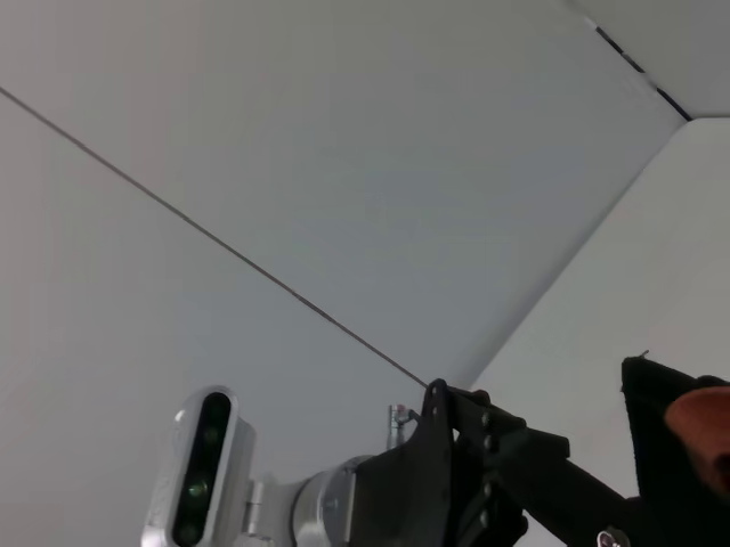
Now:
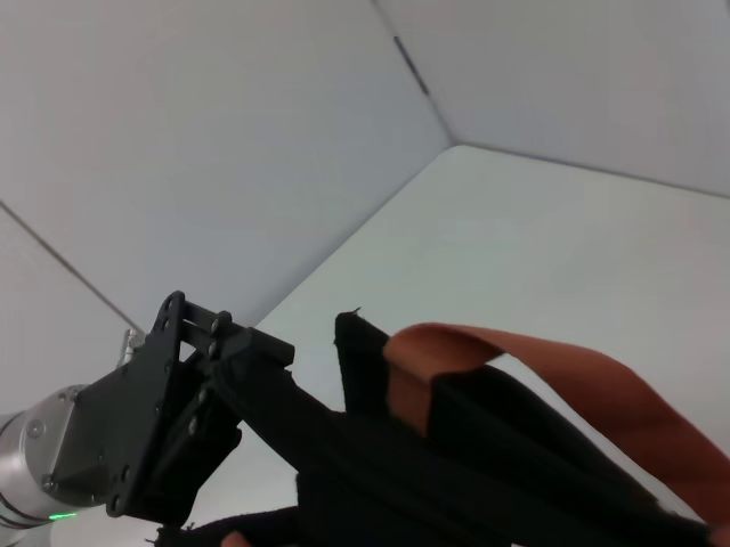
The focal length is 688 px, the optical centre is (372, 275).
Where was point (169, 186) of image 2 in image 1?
[400, 232]
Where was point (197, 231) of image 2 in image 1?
[433, 269]
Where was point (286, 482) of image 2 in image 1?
hidden
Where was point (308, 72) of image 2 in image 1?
[512, 90]
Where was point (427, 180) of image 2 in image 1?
[663, 167]
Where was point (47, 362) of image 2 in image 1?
[326, 411]
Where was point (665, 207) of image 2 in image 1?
out of view
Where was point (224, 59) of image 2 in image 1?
[428, 102]
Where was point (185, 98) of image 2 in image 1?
[400, 148]
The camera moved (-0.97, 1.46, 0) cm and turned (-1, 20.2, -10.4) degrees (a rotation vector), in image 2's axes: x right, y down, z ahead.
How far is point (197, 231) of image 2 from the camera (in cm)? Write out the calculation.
Match in image 1: (433, 269)
Lens distortion: small
Without the rotation = (433, 269) rotated by (1, -20.2, 10.4) degrees = (189, 245)
Disparity in y = 245 − 231 = 14 px
Pixels from centre = 245 − 275 = -30 px
Depth = (focal length × move down − pixels from centre × move ahead) / disparity = (688 × 1.46 − (-30) × 0) / 14 = (1004.48 − 0) / 14 = 1004.48 / 14 = 71.7 cm
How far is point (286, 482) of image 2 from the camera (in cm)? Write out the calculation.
Match in image 1: hidden, so can't triangulate
Depth by eye ≈ 55.7 cm
